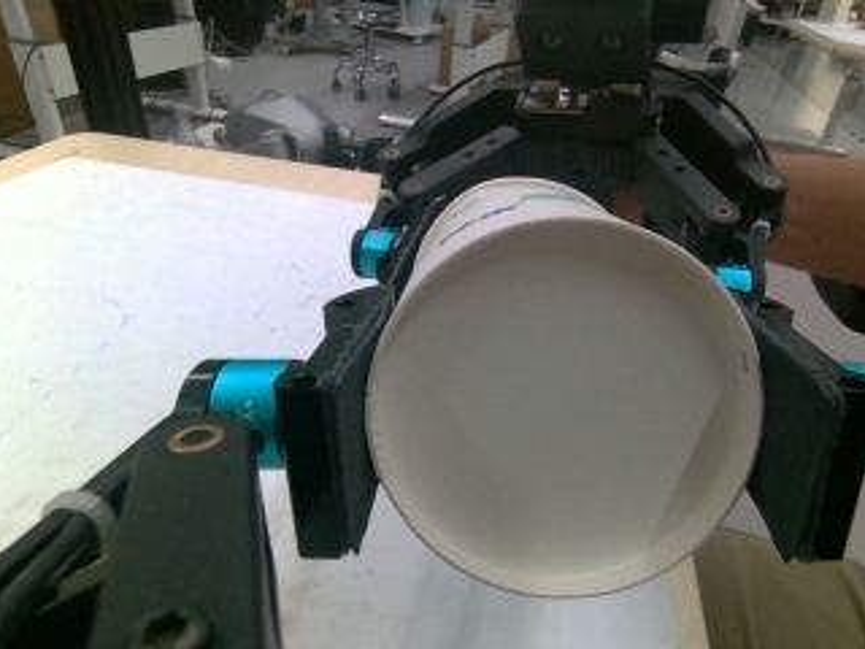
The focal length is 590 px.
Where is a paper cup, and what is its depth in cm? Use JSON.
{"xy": [566, 401], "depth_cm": 8.2}
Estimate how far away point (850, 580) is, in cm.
35.7
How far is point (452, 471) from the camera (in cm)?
8.3
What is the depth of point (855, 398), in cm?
7.2
